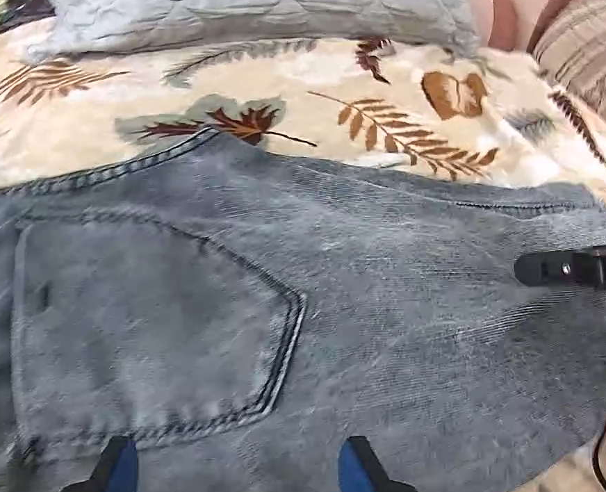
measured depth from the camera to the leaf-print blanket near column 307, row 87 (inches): 16
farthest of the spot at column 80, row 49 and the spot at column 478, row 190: spot at column 80, row 49
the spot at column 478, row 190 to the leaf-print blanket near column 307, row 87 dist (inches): 8
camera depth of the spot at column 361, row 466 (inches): 4
